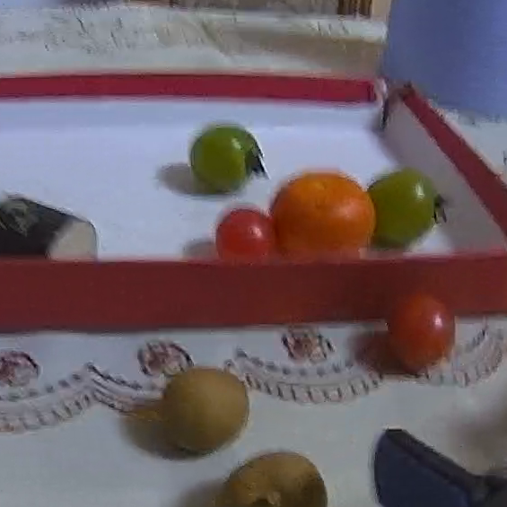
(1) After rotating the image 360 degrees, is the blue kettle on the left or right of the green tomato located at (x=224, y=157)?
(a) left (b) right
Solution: (b)
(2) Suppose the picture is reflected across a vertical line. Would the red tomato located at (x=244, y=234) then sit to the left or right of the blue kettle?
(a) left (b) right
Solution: (b)
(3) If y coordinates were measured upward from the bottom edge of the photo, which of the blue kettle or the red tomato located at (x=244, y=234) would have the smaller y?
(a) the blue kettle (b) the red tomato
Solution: (b)
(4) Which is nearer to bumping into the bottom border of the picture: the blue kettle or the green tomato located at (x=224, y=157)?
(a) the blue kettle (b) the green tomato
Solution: (b)
